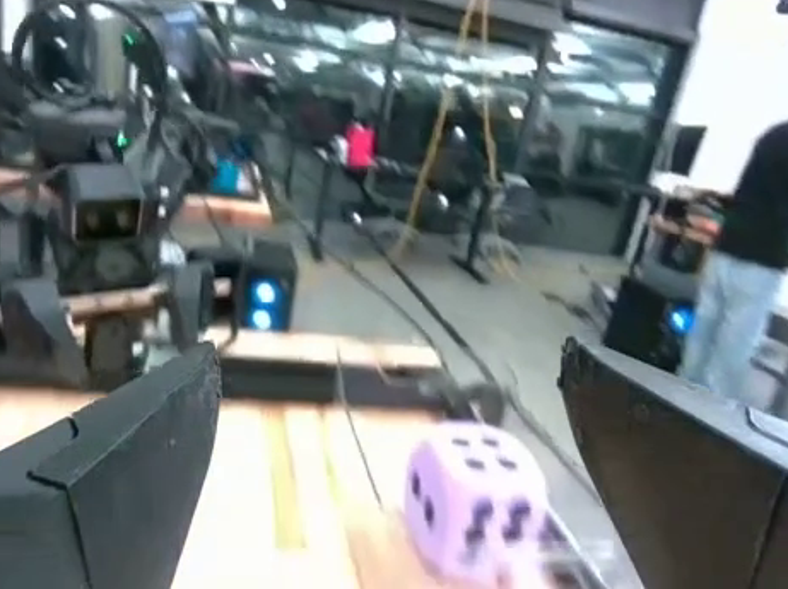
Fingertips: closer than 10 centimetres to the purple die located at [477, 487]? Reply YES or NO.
NO
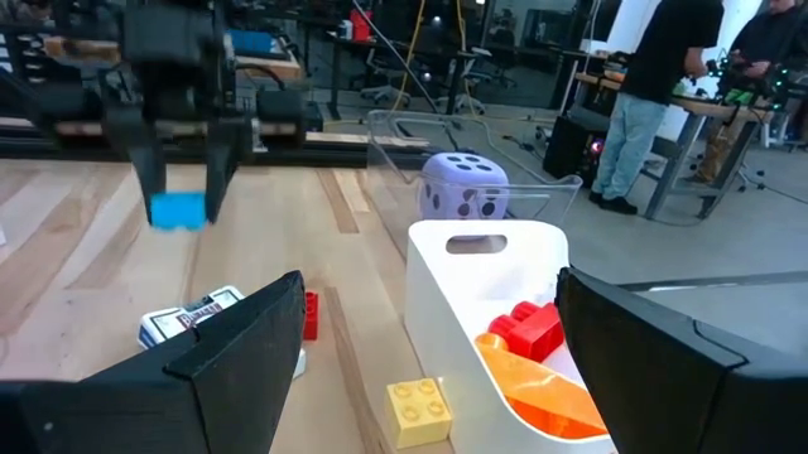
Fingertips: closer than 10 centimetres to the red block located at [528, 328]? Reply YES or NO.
NO
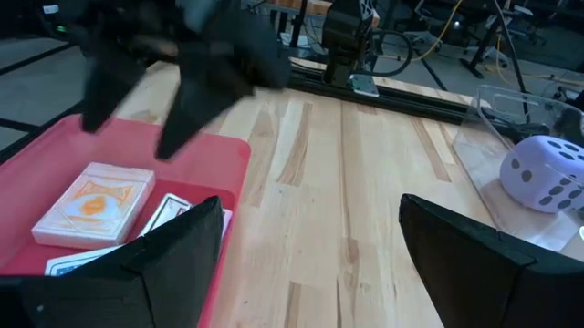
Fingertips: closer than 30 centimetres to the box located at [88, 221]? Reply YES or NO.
YES
